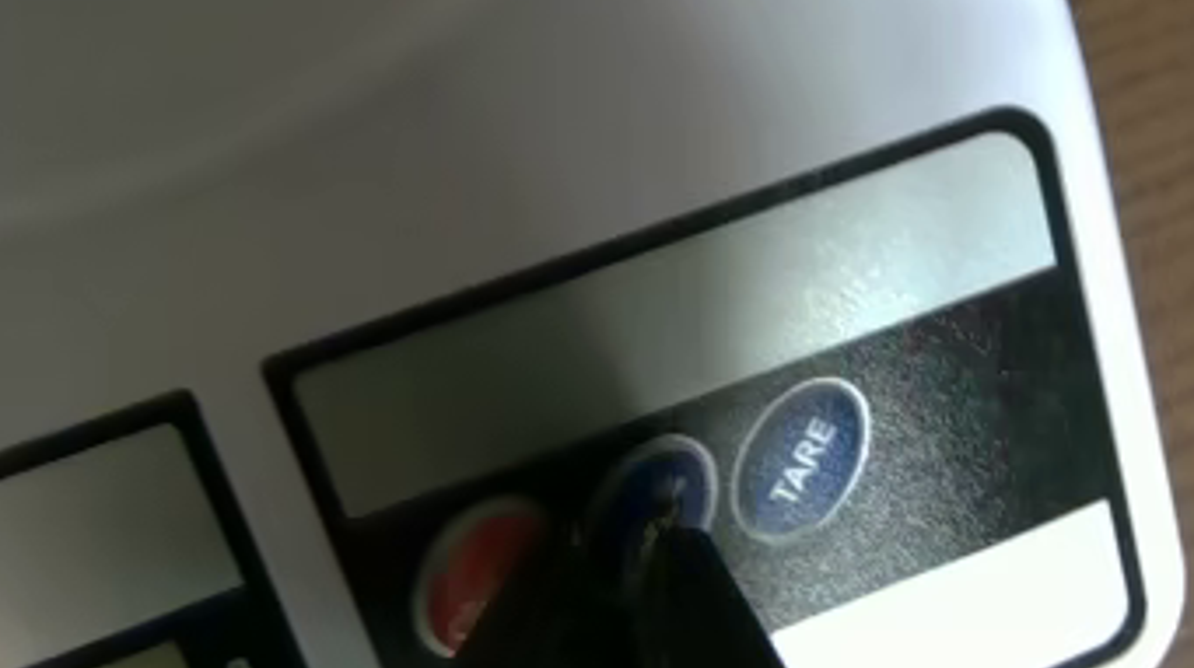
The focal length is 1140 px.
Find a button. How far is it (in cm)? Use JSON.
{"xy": [800, 463], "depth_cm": 9.8}
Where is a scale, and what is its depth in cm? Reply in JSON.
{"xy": [292, 124], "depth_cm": 8.7}
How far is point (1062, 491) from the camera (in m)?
0.104
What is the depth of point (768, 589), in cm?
10.0
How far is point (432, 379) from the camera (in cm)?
9.1
